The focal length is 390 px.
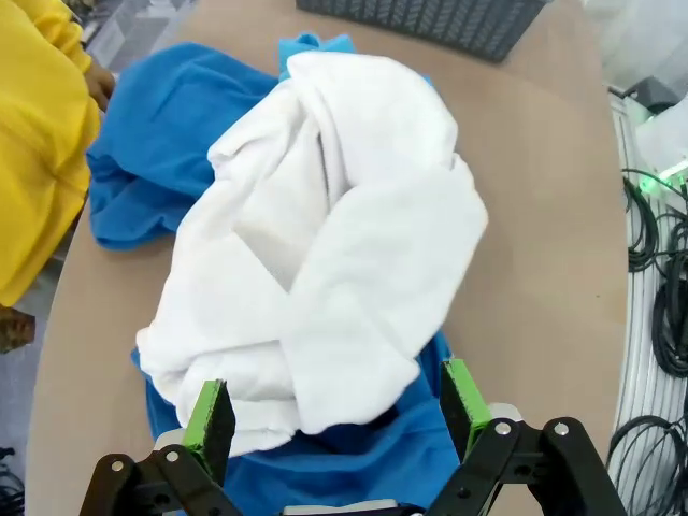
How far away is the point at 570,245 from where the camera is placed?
1.217 ft

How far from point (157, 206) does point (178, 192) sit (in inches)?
0.84

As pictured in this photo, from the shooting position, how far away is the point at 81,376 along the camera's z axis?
29.4cm

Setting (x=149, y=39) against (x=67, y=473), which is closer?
(x=67, y=473)

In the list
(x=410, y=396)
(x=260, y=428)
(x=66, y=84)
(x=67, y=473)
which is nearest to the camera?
(x=260, y=428)

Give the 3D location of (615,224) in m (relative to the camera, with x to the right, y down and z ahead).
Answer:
(0.327, -0.044, 0.386)

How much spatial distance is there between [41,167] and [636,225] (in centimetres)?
91.2

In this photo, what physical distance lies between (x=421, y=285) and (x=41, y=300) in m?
0.54

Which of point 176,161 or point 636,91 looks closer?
point 176,161

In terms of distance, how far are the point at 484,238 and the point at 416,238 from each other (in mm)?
188

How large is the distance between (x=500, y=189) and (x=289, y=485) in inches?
13.24

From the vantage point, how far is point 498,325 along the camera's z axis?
13.46 inches

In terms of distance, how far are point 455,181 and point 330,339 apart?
0.366 feet

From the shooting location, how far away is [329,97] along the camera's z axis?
0.21 meters

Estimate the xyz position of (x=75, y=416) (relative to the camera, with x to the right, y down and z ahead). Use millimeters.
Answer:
(-250, 146, 283)

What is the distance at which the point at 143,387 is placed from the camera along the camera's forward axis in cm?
29.9

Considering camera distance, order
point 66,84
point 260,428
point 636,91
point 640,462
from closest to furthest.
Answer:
point 260,428 → point 66,84 → point 640,462 → point 636,91

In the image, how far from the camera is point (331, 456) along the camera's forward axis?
220mm

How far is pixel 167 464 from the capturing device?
84 millimetres

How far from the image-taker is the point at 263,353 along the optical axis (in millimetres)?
195

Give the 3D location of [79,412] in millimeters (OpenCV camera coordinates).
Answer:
(-246, 142, 285)

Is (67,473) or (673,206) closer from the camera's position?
(67,473)

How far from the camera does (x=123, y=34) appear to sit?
1.39m
